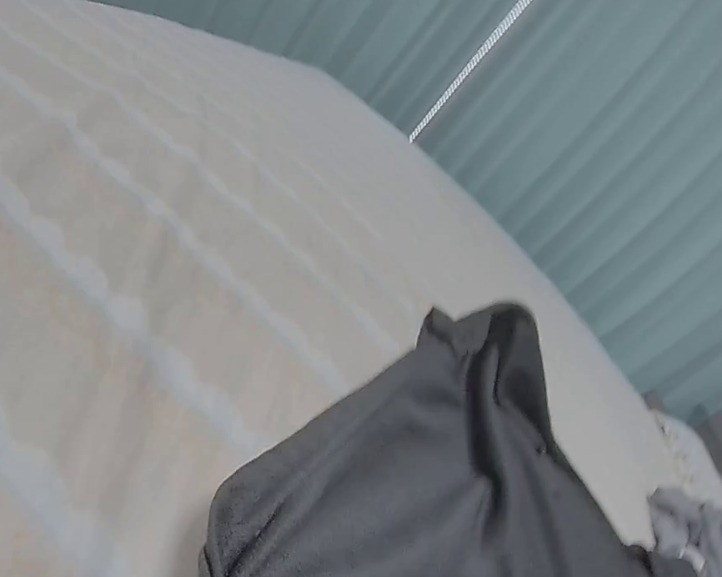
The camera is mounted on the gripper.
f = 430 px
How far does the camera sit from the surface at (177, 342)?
6.6 inches
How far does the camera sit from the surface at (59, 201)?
7.0 inches
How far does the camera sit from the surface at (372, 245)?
16.0 inches
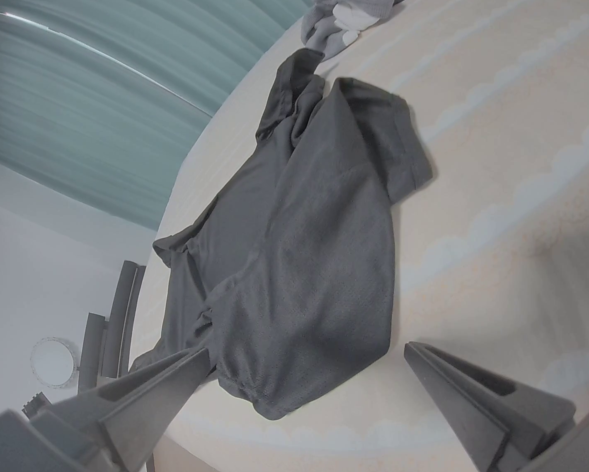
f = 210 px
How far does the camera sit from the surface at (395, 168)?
5.1 inches
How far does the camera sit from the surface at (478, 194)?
3.5 inches
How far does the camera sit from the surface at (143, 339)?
21.2 inches
